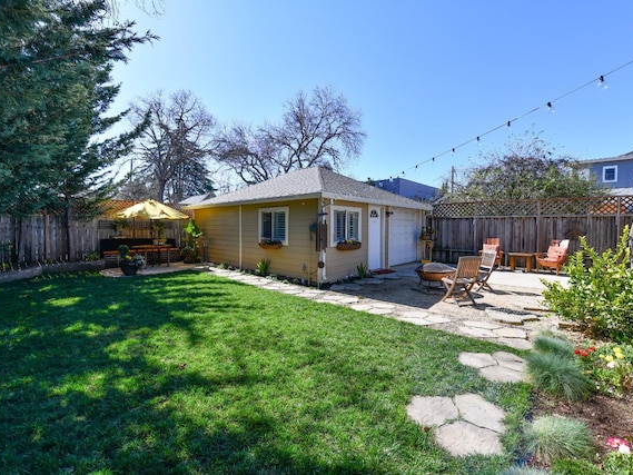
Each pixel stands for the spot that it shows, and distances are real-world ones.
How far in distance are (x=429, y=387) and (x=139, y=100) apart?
2611 centimetres

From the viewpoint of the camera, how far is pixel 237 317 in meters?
4.70

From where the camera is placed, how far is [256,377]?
9.45 ft

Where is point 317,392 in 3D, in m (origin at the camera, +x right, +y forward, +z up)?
(0.01, 2.64, -1.29)

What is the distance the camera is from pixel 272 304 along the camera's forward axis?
5535mm

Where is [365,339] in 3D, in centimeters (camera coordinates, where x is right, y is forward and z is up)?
(60, 385, -125)

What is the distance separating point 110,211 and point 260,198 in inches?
285

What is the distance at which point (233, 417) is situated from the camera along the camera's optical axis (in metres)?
2.28

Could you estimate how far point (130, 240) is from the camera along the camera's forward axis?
11.5 meters

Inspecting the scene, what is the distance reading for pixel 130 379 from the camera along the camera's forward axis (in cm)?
286

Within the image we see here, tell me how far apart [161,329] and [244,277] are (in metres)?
4.46

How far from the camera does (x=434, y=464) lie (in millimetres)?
1841

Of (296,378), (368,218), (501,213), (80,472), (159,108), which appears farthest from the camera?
(159,108)

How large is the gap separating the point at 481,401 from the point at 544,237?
374 inches

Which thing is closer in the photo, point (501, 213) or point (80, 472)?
point (80, 472)

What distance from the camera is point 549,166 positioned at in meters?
13.0

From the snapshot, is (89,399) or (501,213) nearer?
(89,399)

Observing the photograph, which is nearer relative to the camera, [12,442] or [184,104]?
[12,442]

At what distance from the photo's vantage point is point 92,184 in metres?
10.5

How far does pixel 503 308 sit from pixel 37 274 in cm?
1130

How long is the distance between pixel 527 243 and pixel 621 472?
10.1 meters

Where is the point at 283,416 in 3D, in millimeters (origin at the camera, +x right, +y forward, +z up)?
(-239, 2298, -1297)

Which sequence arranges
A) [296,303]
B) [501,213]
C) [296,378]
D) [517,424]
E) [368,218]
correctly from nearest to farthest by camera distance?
[517,424], [296,378], [296,303], [368,218], [501,213]
